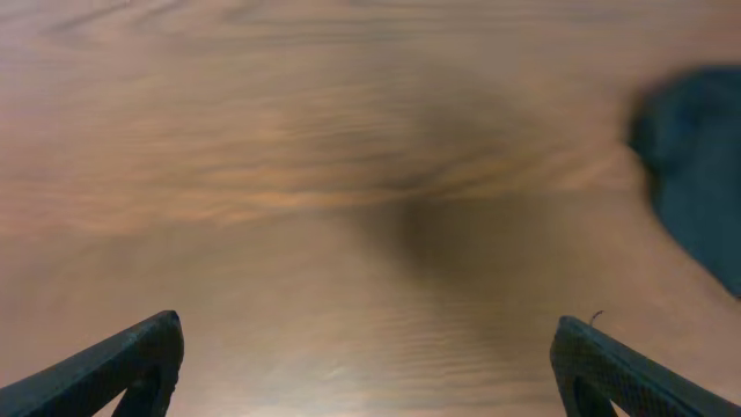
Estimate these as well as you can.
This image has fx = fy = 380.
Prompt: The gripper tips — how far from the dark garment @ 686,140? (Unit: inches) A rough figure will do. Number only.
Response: 16

